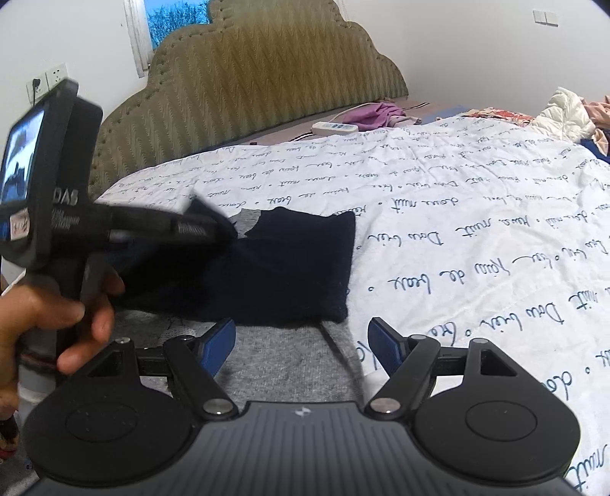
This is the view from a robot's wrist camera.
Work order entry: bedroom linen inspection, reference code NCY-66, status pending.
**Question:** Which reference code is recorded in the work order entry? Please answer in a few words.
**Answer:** NCY-66

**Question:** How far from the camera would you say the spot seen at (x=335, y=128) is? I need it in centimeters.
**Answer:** The camera is 91.8 centimeters from the spot seen at (x=335, y=128).

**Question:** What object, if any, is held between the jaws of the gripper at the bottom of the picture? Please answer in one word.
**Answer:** Nothing

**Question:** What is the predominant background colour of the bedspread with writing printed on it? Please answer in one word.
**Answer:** White

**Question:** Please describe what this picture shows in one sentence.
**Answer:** A dark and grey garment lies on a bed with a script-patterned cover and a padded headboard, while a hand holds a black device at the left and a black gripper is visible in the foreground.

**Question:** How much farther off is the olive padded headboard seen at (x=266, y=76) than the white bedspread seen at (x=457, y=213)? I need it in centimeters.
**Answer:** 80.6 centimeters.

